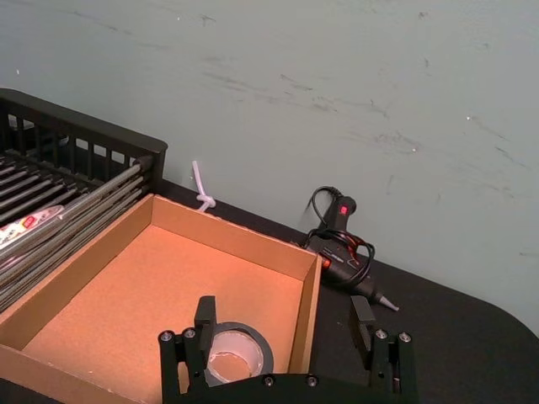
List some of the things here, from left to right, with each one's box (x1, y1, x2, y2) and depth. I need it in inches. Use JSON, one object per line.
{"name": "cardboard box", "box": [0, 195, 321, 404], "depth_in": 10.0}
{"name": "black dish rack", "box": [0, 89, 168, 311], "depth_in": 16.1}
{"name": "white plastic tie", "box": [192, 161, 216, 212], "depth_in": 17.4}
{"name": "gray tape roll", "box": [205, 322, 274, 386], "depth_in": 9.6}

